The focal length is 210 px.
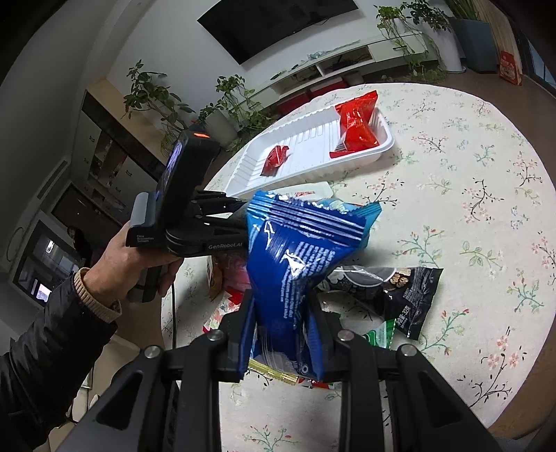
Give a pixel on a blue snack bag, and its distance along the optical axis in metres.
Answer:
(295,250), 0.098 metres

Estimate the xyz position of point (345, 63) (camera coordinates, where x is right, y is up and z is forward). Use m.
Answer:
(0.574, 1.546, 1.301)

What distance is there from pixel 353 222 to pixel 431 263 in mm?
95

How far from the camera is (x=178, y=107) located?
1904 mm

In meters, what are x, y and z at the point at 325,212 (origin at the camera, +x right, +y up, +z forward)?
(0.022, 0.014, 0.101)

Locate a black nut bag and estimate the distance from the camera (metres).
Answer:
(393,289), 0.116 metres

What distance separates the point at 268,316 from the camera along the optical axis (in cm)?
10.1

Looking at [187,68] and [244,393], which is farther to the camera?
[187,68]

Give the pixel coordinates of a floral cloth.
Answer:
(469, 174)

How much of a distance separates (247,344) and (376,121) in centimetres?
28.9

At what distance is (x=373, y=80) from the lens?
1334mm

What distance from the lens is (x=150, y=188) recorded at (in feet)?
9.947

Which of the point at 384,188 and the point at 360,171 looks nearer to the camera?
the point at 384,188

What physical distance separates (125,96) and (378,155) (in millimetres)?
2511

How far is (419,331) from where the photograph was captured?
107mm

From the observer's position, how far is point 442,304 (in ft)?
0.370

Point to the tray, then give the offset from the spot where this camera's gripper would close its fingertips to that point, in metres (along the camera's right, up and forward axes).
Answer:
(302, 153), offset (0.038, 0.182, 0.203)

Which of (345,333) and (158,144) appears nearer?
(345,333)

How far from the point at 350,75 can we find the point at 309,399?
2087 mm

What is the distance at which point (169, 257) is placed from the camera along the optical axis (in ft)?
0.669

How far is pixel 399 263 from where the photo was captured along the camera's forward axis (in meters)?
0.153
